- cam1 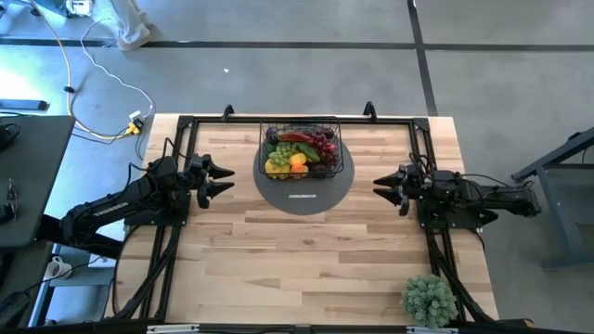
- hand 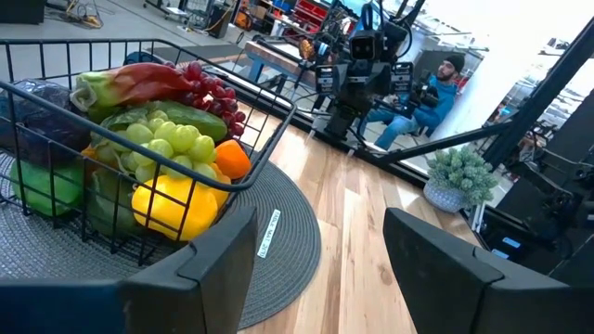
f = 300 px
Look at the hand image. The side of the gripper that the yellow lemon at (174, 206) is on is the left.
